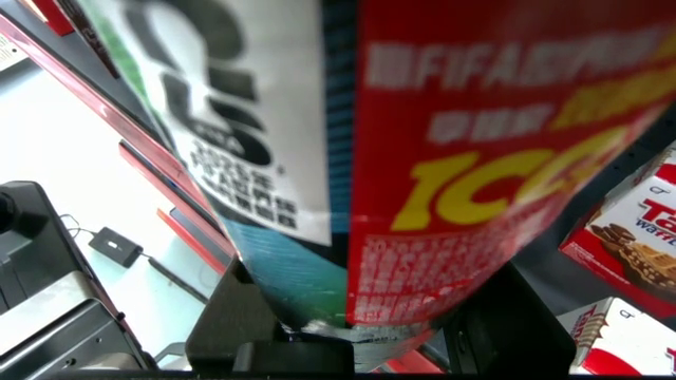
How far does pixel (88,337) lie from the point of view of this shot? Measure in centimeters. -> 36.3 centimeters
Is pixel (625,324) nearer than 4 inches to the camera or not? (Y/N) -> N
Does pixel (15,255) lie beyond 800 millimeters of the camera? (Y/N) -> N
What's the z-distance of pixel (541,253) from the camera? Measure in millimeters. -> 286 millimeters
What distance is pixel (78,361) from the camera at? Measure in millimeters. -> 352 millimeters
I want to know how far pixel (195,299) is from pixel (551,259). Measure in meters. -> 1.267 meters
